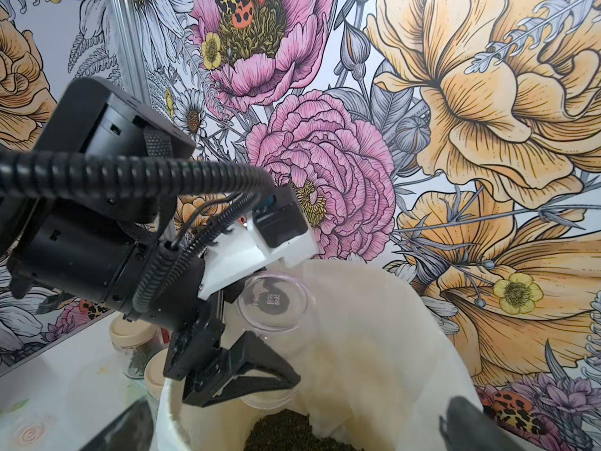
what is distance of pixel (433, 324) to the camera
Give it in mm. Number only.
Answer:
290
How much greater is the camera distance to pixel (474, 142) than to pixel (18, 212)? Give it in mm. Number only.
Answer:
253
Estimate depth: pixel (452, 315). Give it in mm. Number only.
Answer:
506
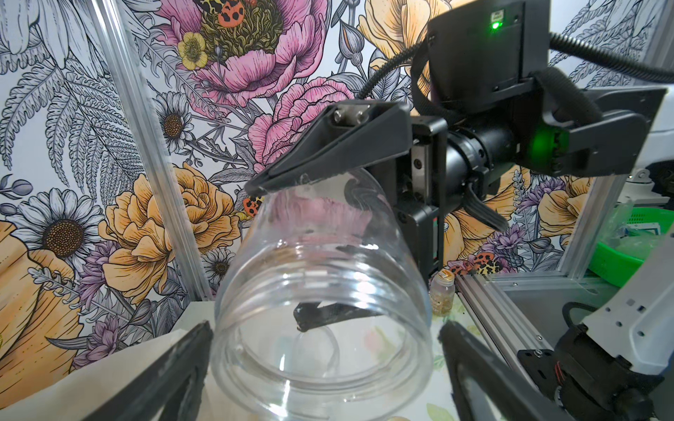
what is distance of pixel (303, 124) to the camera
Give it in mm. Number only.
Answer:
518
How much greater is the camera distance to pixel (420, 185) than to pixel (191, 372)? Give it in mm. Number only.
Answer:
58
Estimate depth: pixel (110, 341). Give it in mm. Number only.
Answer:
429
